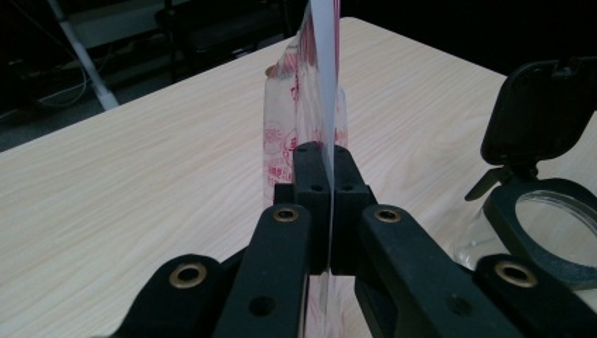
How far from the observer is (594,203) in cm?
20.8

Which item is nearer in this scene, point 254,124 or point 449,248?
point 449,248

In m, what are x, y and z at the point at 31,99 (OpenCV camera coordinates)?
(-1.277, -0.335, 1.452)

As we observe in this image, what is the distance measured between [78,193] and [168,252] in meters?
0.14

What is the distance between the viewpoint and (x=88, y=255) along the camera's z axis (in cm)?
27.6

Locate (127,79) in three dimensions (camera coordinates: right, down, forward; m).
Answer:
(-0.881, -0.462, 1.565)

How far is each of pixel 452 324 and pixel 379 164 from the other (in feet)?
1.03

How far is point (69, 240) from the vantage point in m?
0.29

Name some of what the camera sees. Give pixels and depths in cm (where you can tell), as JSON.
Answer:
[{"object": "bag", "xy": [296, 111]}, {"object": "jar", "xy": [549, 233], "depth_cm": 21.1}]

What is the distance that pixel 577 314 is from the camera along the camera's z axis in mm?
49

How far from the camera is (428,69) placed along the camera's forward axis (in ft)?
1.61

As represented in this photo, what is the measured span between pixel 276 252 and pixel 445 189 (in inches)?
12.12

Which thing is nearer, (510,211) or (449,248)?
(510,211)

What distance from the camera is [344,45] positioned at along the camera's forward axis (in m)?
0.55

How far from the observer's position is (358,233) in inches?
3.16

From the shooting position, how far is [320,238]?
0.08 meters

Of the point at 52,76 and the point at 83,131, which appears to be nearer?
the point at 83,131

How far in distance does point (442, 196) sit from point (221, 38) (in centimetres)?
97.1
